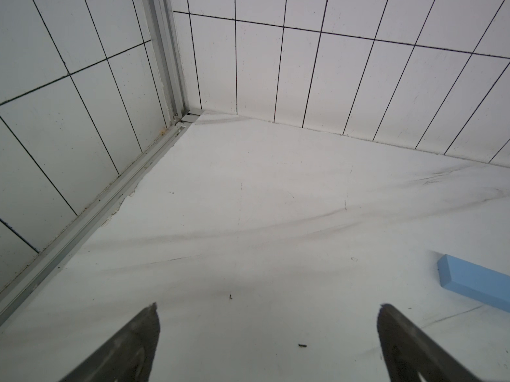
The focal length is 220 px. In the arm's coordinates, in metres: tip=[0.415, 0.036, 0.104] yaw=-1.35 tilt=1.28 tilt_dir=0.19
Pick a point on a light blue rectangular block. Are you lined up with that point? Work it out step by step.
Light blue rectangular block: at (480, 286)
Spot straight below the gripper: (247, 361)
Gap right in the image ~ 0.207 m
Gap up in the image ~ 0.051 m
Image right, in the arm's axes = (cos(yaw), sin(yaw)) = (cos(-1.35), sin(-1.35)) = (0.219, -0.976)
Image up, in the arm's axes = (-sin(yaw), cos(yaw)) = (0.976, 0.219)
Move = gap right * image right + gap up * image up = 0.207 * (0.219, -0.976) + 0.051 * (0.976, 0.219) = (0.095, -0.191) m
Target = tip + move = (0.415, 0.036) + (0.095, -0.191) = (0.510, -0.155) m
Length of the move = sqrt(0.095**2 + (-0.191)**2) = 0.213 m
Lined up (within 0.02 m)? 0.213 >= 0.02, so no
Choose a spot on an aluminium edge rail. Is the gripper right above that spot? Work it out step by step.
Aluminium edge rail: at (74, 238)
Spot straight below the gripper: (247, 361)
Gap right in the image ~ -0.209 m
Gap up in the image ~ 0.119 m
Image right, in the arm's axes = (cos(yaw), sin(yaw)) = (cos(-1.35), sin(-1.35)) = (0.219, -0.976)
Image up, in the arm's axes = (-sin(yaw), cos(yaw)) = (0.976, 0.219)
Move = gap right * image right + gap up * image up = -0.209 * (0.219, -0.976) + 0.119 * (0.976, 0.219) = (0.070, 0.230) m
Target = tip + move = (0.415, 0.036) + (0.070, 0.230) = (0.485, 0.266) m
Length of the move = sqrt(0.070**2 + 0.230**2) = 0.240 m
Lined up (within 0.02 m)? 0.240 >= 0.02, so no
